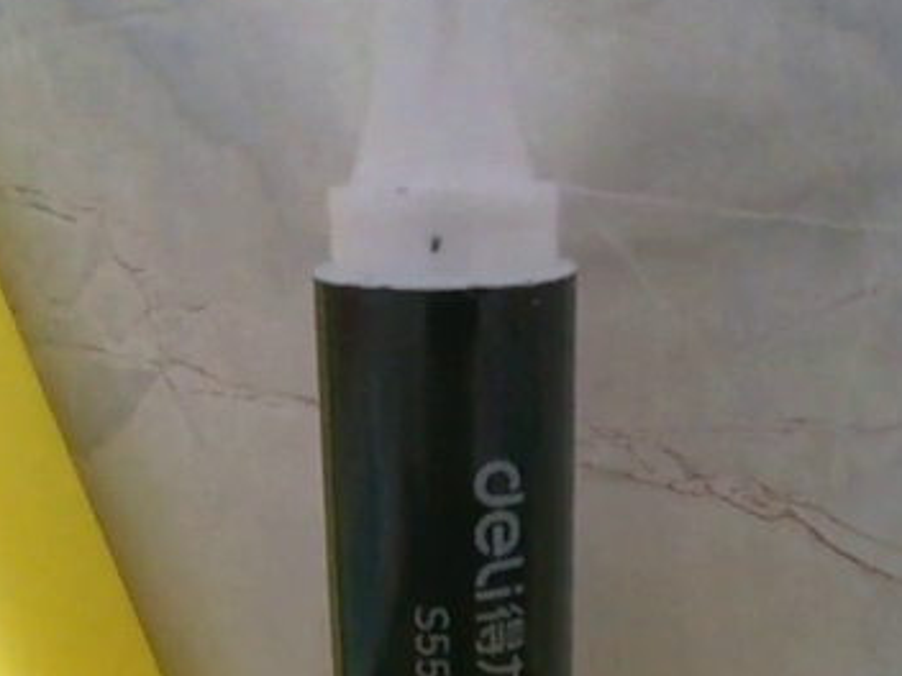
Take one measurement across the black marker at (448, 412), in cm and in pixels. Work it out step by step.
Actual size ≈ 1.3 cm
Edge pixels: (324, 412), (572, 412)
Apparent size = 572 − 324 = 248 px
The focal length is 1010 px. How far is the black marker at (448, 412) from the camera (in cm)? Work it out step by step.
Depth = focal length × actual size ÷ apparent size = 1010 × 1.3 ÷ 248 = 5.3 cm
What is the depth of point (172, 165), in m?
0.09
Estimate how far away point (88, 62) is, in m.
0.09
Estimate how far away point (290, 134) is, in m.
0.09
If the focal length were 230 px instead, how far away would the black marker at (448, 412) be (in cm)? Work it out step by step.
Depth = focal length × actual size ÷ apparent size = 230 × 1.3 ÷ 248 = 1.2 cm
